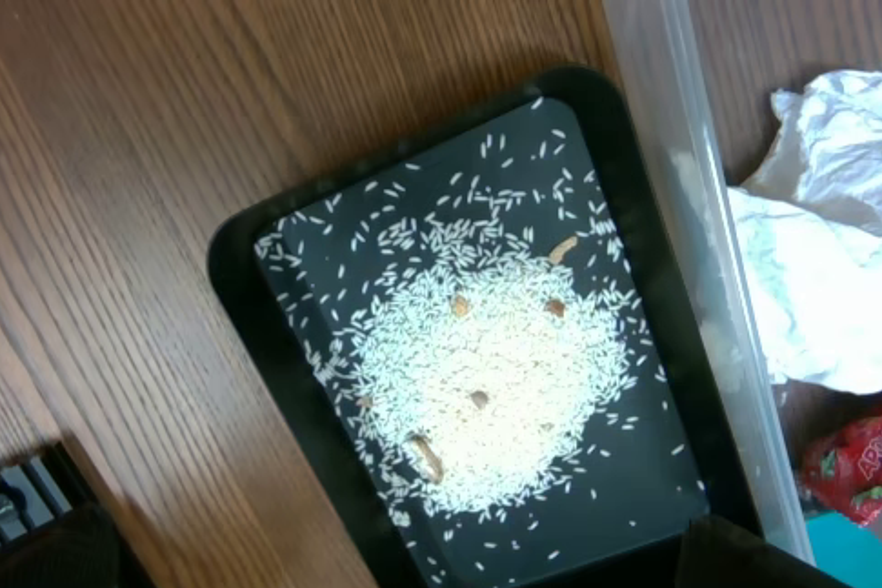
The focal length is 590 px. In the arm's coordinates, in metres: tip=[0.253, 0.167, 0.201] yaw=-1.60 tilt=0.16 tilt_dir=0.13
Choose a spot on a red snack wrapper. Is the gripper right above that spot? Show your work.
Red snack wrapper: at (861, 463)
Going straight down, the gripper lands at: (414, 269)
Error right in the picture: about 0.216 m
Error up in the picture: about -0.084 m
Picture right, in the arm's axes = (cos(yaw), sin(yaw)) = (cos(-1.60), sin(-1.60)) = (-0.029, -1.000)
Picture up, in the arm's axes = (-sin(yaw), cos(yaw)) = (1.000, -0.029)
Move = error right * picture right + error up * picture up = 0.216 * (-0.029, -1.000) + (-0.084) * (1.000, -0.029) = (-0.090, -0.214) m
Goal = tip + move = (0.253, 0.167) + (-0.090, -0.214) = (0.163, -0.047) m
Distance to move = sqrt((-0.090)^2 + (-0.214)^2) = 0.232 m
Lined up (within 0.02 m)? 0.232 >= 0.02, so no
